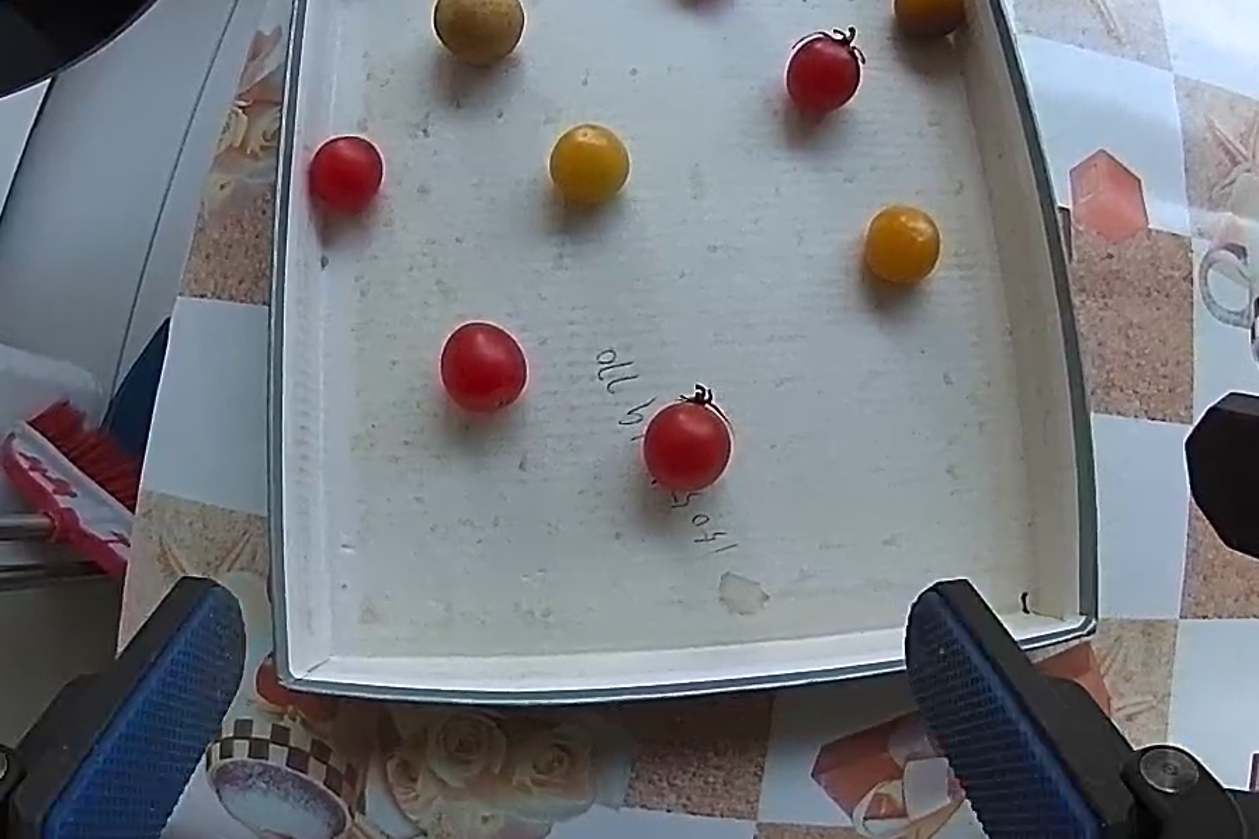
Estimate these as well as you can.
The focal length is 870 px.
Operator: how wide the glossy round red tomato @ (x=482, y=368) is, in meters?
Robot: 0.023m
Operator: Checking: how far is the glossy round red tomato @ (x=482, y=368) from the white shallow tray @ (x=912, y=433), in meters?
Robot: 0.120m
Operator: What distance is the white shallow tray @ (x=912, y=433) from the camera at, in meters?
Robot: 0.229m
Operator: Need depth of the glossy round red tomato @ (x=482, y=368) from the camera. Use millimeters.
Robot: 221mm
